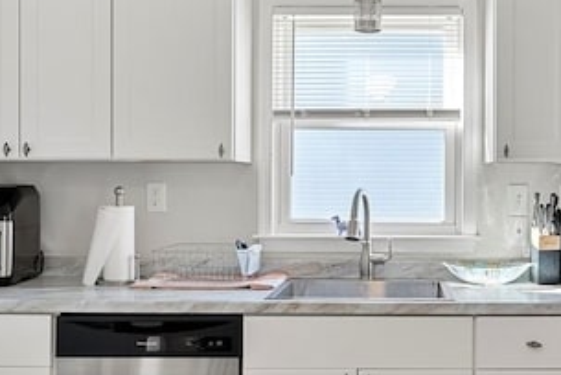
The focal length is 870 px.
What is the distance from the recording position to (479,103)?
3.29 meters

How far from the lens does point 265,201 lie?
11.2 ft

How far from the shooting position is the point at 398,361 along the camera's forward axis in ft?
8.65

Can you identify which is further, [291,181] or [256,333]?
[291,181]

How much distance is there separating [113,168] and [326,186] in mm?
826

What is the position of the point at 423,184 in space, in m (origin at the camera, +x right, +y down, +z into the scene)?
(0.56, -0.01, 3.35)

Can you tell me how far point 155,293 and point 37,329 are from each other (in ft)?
1.21

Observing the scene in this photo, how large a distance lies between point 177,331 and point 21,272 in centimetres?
84

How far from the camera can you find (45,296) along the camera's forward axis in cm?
288

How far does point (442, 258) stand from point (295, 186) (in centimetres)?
64

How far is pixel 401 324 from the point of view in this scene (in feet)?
8.63

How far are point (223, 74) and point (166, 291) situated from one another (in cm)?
77

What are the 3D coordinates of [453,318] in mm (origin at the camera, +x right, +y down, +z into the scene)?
(527, 402, 2609)

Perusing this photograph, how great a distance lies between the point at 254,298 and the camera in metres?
2.75

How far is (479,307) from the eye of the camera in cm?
259

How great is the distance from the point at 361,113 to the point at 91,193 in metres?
1.10

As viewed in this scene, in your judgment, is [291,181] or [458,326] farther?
[291,181]

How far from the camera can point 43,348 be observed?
2791 millimetres

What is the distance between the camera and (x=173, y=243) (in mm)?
3471

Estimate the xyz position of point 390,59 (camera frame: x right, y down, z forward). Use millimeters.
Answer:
(430, -499, 3361)

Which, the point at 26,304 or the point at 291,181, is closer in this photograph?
the point at 26,304
